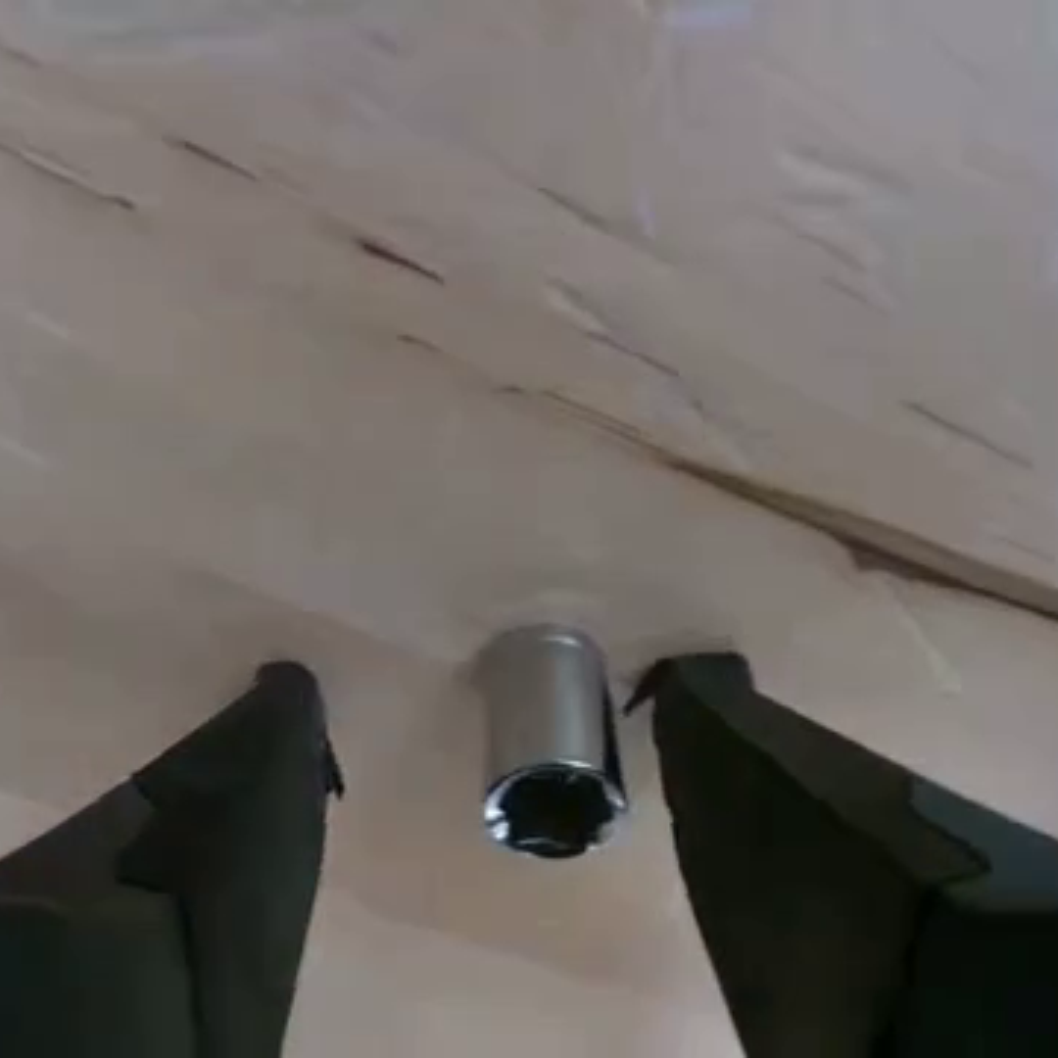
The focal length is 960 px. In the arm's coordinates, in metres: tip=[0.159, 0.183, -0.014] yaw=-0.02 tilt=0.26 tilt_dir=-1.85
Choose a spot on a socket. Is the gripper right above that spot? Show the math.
Socket: at (551, 745)
Going straight down, the gripper lands at: (506, 692)
Offset right in the image ~ 0.004 m
Offset up in the image ~ 0.010 m, after correcting for the viewing angle (in raw pixels, the point is below the landing spot)
Image right, in the arm's axes = (cos(yaw), sin(yaw)) = (cos(-0.02), sin(-0.02)) = (1.000, -0.020)
Image up, in the arm's axes = (-sin(yaw), cos(yaw)) = (0.020, 1.000)
Move = offset right * image right + offset up * image up = 0.004 * (1.000, -0.020) + 0.010 * (0.020, 1.000) = (0.004, 0.010) m
New position = tip + move = (0.159, 0.183) + (0.004, 0.010) = (0.163, 0.193) m
Distance to move = sqrt(0.004**2 + 0.010**2) = 0.011 m
Lined up (within 0.02 m)? 0.011 < 0.02, so yes
